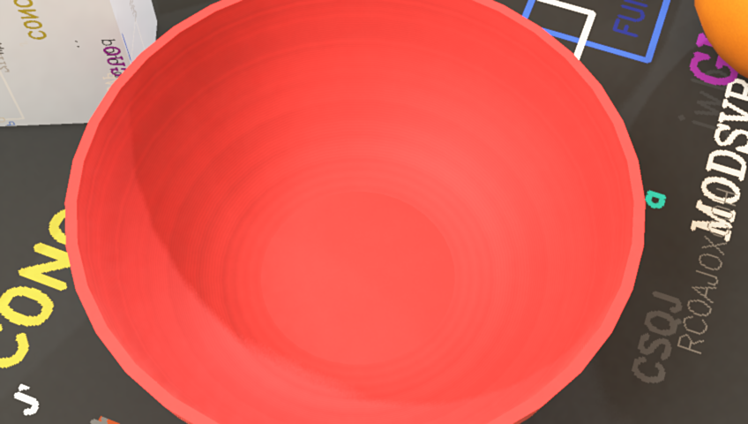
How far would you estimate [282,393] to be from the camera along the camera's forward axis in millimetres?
281

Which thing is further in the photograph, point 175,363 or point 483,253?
point 483,253

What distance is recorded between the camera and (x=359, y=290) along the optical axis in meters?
0.304

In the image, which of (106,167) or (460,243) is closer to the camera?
(106,167)

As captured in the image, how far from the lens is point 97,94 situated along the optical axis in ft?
1.076

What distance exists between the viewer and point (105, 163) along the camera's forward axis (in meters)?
0.276

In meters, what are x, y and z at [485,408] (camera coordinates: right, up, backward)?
(0.030, -0.052, -0.262)

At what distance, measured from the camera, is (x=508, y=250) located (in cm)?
30.5

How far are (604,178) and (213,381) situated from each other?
0.406 ft

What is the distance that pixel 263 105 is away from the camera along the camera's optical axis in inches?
12.51

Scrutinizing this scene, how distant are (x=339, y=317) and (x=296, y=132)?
6.5 centimetres

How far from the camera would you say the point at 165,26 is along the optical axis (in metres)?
0.365

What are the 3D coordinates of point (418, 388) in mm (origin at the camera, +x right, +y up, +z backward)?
(13, -51, -285)

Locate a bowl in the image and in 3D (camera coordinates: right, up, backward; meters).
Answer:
(355, 215), at (-0.006, -0.001, -0.318)

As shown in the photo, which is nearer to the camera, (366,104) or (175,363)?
(175,363)

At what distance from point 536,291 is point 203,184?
0.109 meters

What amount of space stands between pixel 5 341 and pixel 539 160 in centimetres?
17.3

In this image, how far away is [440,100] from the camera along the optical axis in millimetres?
319
